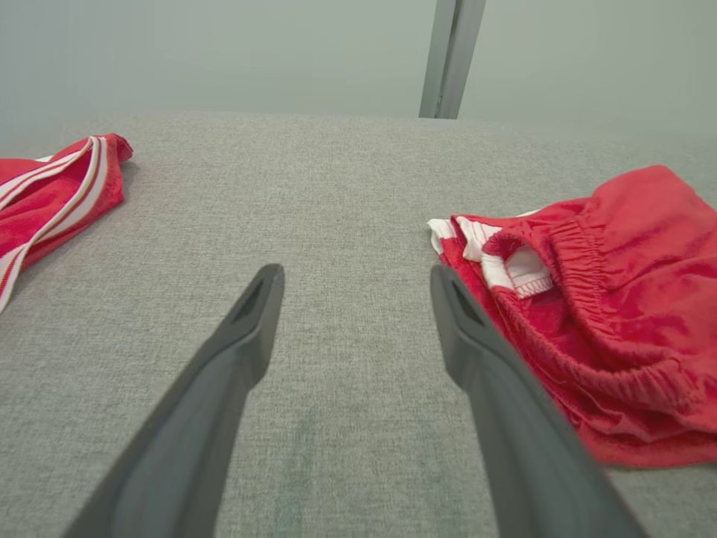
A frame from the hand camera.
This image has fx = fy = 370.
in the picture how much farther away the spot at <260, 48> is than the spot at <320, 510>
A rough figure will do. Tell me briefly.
Approximately 0.44 meters.
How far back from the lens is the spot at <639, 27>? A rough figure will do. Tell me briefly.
It's roughly 0.60 meters from the lens.
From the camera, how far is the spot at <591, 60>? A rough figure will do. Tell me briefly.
Somewhere near 0.63 meters.
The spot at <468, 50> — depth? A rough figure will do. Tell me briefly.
Close to 0.61 meters.
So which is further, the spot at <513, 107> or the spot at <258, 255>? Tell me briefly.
Looks like the spot at <513, 107>.
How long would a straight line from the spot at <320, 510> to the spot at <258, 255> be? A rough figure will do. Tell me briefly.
The distance is about 0.13 meters.
